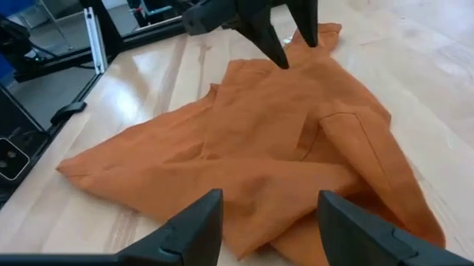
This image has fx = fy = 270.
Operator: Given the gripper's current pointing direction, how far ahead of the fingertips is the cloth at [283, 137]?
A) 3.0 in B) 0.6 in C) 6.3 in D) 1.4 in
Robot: C) 6.3 in
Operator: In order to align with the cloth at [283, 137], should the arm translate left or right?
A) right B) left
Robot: A) right
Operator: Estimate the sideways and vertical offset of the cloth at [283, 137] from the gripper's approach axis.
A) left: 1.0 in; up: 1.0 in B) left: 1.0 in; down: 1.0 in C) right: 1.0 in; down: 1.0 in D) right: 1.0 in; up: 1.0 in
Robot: C) right: 1.0 in; down: 1.0 in
